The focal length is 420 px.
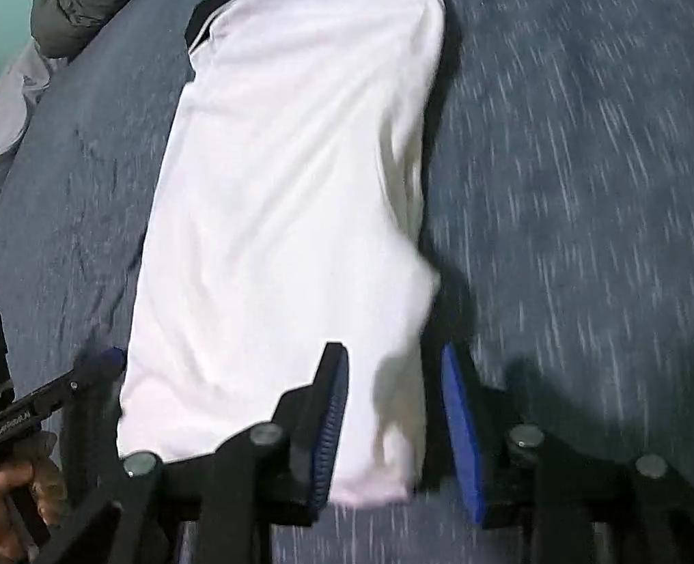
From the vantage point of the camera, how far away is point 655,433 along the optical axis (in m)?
0.109

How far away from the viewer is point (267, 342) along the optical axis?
0.668ft

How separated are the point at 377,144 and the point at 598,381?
143 millimetres

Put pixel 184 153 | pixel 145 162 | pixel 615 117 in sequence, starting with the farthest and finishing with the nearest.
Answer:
1. pixel 145 162
2. pixel 184 153
3. pixel 615 117

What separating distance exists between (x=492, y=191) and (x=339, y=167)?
3.00 inches

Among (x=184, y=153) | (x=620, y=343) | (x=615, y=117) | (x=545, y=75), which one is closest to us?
(x=620, y=343)

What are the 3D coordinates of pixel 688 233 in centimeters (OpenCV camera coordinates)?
(12.7, -1.6, 11.9)

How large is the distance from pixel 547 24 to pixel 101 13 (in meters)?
1.082

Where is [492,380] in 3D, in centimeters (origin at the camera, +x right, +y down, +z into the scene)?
(5.5, 3.9, 15.3)

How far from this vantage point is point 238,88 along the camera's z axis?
0.279m

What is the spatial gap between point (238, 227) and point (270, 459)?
179mm

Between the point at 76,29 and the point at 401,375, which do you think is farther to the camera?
the point at 76,29

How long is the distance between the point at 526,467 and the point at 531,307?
9.0 centimetres

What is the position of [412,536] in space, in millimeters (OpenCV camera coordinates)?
(23, 105, 149)

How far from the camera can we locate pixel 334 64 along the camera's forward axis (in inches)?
9.30

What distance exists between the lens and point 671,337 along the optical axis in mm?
114

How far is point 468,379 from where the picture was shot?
4.05 inches

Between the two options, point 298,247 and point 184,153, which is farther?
point 184,153

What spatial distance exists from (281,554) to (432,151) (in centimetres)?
22.0

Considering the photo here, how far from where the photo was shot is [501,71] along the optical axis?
0.193 metres

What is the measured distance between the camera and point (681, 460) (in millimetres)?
99

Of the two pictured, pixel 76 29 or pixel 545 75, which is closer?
pixel 545 75

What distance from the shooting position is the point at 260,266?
0.724 feet
